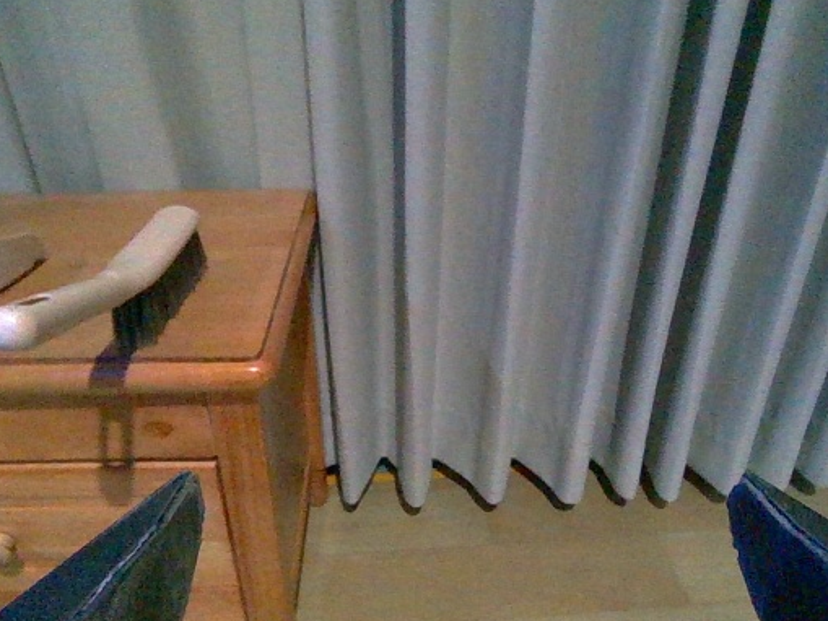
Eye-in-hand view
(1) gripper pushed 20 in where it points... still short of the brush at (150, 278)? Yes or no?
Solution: no
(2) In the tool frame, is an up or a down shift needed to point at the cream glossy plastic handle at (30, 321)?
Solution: down
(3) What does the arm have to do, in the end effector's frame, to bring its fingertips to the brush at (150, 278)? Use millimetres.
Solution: left 193 mm, then down 115 mm, then forward 349 mm
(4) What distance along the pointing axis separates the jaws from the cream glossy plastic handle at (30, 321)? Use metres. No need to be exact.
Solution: around 0.23 m
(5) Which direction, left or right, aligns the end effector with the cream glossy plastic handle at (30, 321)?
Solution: left
